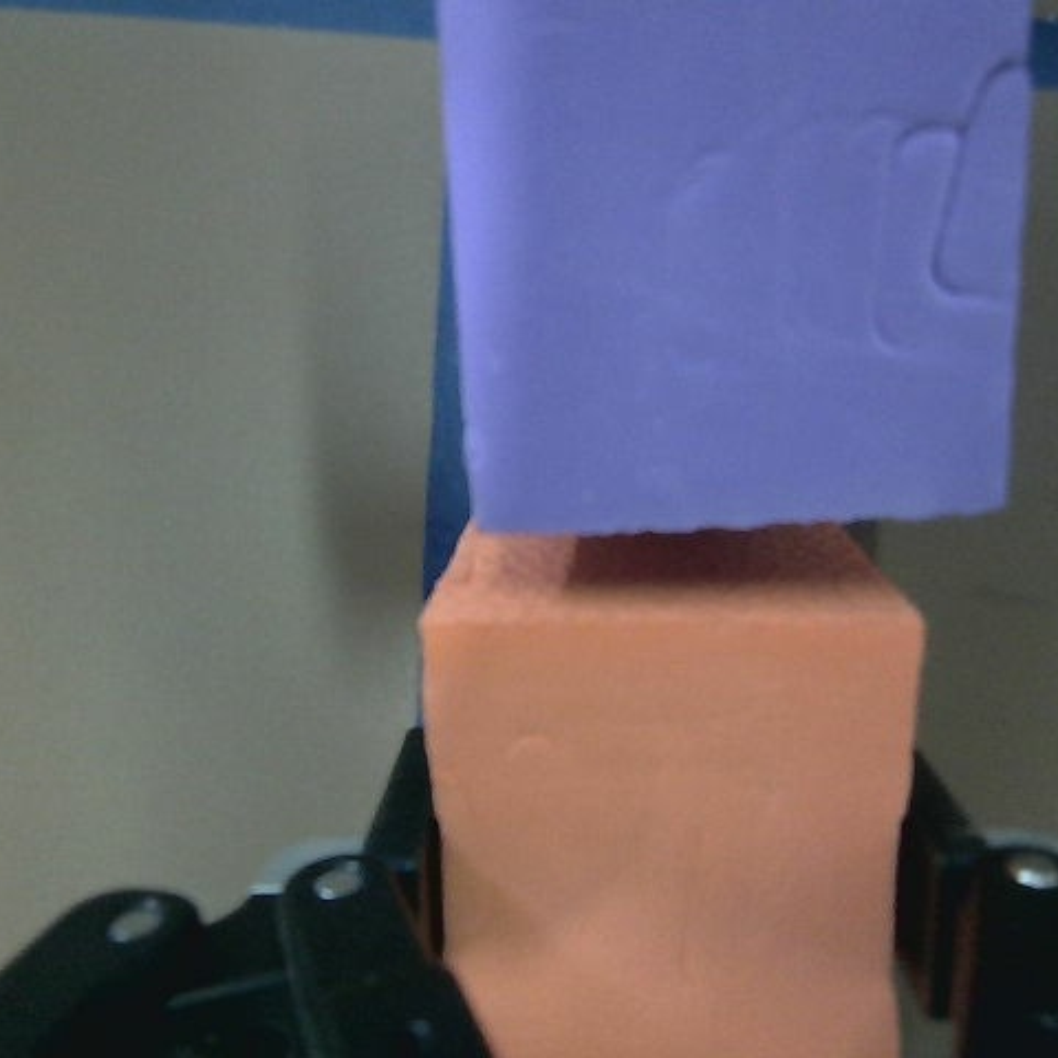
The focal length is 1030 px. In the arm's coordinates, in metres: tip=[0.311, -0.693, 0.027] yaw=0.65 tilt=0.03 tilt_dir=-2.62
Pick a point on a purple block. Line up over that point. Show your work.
Purple block: at (730, 265)
Going straight down, the gripper lands at: (656, 775)
Gap right in the picture ≈ 0.008 m
Gap up in the picture ≈ 0.075 m
Picture right, in the arm's axes = (cos(yaw), sin(yaw)) = (cos(0.65), sin(0.65)) = (0.796, 0.605)
Picture up, in the arm's axes = (-sin(yaw), cos(yaw)) = (-0.605, 0.796)
Move = gap right × picture right + gap up × picture up = 0.008 × (0.796, 0.605) + 0.075 × (-0.605, 0.796) = (-0.039, 0.065) m
Target = tip + move = (0.311, -0.693) + (-0.039, 0.065) = (0.272, -0.628) m
Distance to move = √((-0.039)² + 0.065²) = 0.076 m
Lined up to begin with (within 0.02 m)? 0.076 ≥ 0.02, so no
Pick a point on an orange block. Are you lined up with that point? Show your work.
Orange block: at (664, 796)
Going straight down, the gripper lands at: (656, 775)
Gap right in the picture ≈ 0.001 m
Gap up in the picture ≈ 0.014 m (measured parallel to the ground, though from here the point appears below the landing spot)
Picture right, in the arm's axes = (cos(yaw), sin(yaw)) = (cos(0.65), sin(0.65)) = (0.796, 0.605)
Picture up, in the arm's axes = (-sin(yaw), cos(yaw)) = (-0.605, 0.796)
Move = gap right × picture right + gap up × picture up = 0.001 × (0.796, 0.605) + 0.014 × (-0.605, 0.796) = (-0.008, 0.012) m
Target = tip + move = (0.311, -0.693) + (-0.008, 0.012) = (0.303, -0.681) m
Distance to move = √((-0.008)² + 0.012²) = 0.014 m
Lined up (within 0.02 m)? 0.014 < 0.02, so yes
